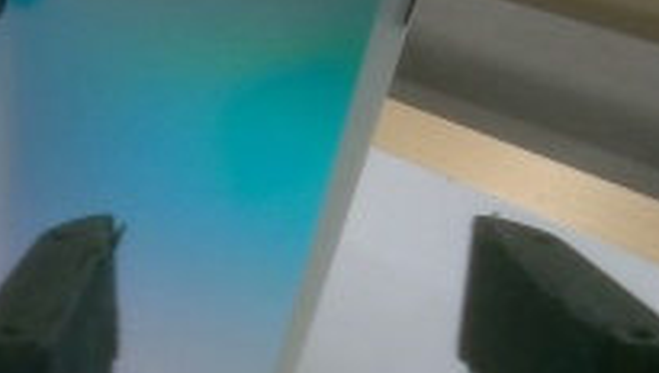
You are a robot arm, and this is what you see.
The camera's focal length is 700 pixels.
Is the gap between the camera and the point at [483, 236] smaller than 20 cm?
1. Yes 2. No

1

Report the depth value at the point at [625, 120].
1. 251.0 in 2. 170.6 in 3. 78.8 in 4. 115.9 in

3

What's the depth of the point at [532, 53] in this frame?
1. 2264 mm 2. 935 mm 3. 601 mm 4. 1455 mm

1

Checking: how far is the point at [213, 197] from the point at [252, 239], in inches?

0.4 in.

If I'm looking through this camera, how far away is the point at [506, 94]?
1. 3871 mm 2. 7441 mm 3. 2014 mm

3

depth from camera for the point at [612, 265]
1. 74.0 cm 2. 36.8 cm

2

